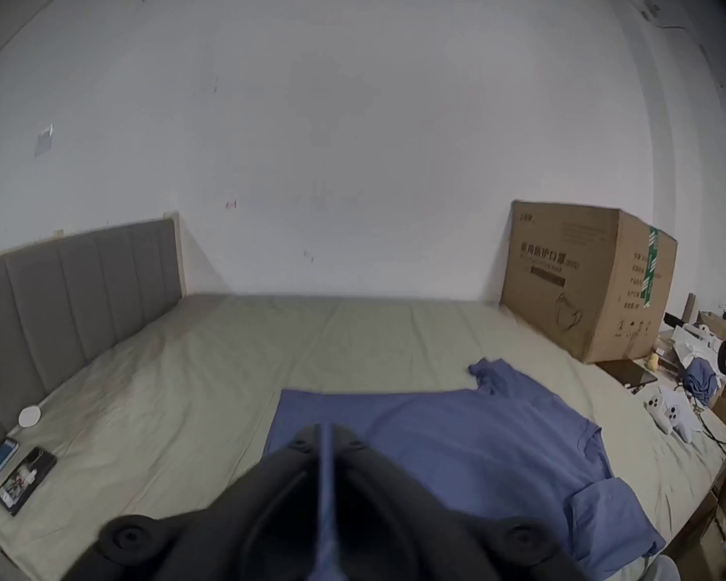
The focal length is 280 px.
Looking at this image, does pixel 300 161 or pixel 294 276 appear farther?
pixel 294 276

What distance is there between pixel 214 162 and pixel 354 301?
840mm

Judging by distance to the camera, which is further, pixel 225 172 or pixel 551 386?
pixel 225 172

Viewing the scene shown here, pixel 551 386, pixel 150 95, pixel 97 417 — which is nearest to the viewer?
pixel 97 417

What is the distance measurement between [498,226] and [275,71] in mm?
1184

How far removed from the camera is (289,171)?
3.383 ft

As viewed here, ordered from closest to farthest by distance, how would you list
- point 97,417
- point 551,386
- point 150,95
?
point 97,417 → point 551,386 → point 150,95

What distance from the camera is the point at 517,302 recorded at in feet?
3.742

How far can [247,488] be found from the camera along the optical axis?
5.8 cm

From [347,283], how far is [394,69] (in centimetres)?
96.5

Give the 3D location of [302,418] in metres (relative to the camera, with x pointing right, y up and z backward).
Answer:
(-0.103, -0.227, -0.449)

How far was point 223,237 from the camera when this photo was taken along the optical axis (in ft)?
3.528

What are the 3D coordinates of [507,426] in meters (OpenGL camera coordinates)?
(0.286, -0.254, -0.451)

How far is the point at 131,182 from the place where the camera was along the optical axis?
3.060 ft

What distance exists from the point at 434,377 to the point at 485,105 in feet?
3.830

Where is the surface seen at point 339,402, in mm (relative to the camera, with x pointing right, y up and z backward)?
(-43, -216, -505)

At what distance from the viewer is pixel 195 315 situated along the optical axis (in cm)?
86.2

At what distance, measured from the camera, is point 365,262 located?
1169mm

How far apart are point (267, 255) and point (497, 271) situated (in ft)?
3.456

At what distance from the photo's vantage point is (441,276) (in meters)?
1.220

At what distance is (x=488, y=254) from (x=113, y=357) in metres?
1.472

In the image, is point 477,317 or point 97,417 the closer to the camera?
point 97,417

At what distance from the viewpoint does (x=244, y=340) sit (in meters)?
0.720
